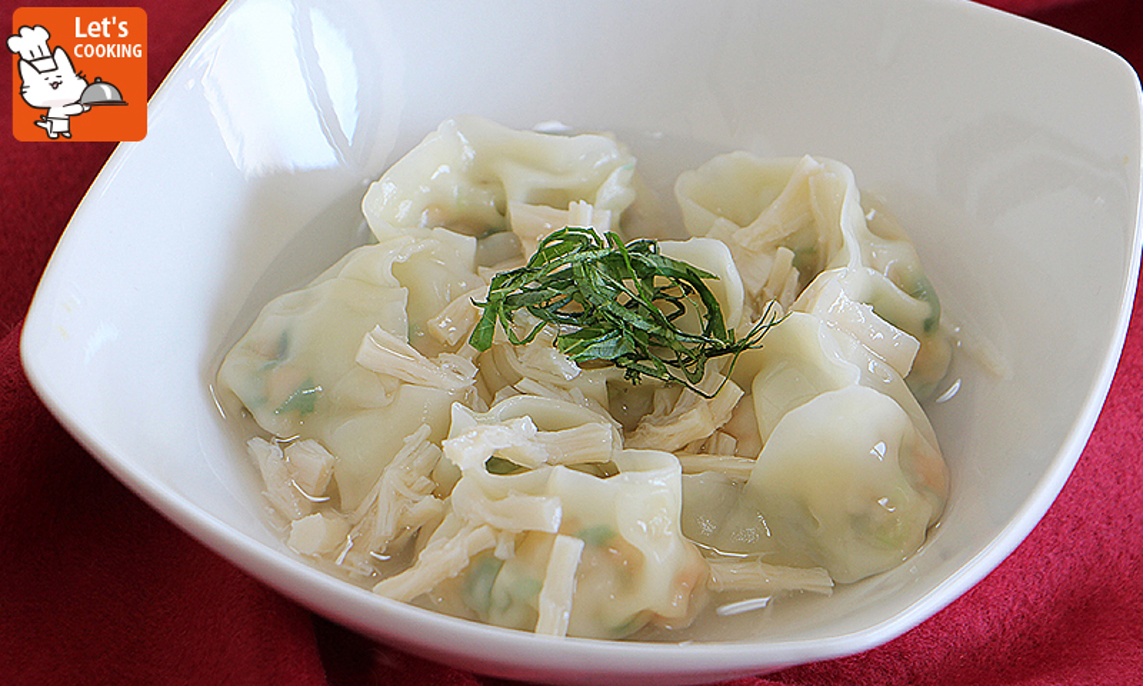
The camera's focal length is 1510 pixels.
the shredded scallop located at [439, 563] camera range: 9.7 inches
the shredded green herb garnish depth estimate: 10.8 inches
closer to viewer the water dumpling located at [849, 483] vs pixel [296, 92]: the water dumpling located at [849, 483]
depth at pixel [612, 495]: 9.7 inches
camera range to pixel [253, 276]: 12.3 inches
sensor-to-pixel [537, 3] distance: 13.7 inches
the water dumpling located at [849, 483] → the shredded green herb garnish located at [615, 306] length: 2.1 inches
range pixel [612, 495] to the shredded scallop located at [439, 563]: 1.2 inches
